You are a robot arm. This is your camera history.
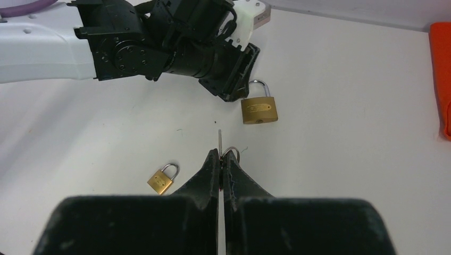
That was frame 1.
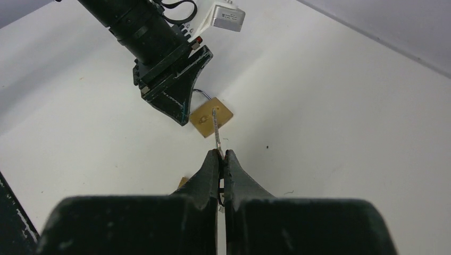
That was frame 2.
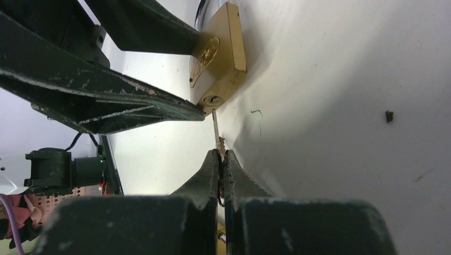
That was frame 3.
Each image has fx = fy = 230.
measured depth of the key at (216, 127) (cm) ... 16.6
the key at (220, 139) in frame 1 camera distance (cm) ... 44.2
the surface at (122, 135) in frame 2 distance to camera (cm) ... 41.6
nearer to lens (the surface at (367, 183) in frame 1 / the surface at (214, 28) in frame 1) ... surface at (214, 28) in frame 1
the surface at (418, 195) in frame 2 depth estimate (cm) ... 35.6
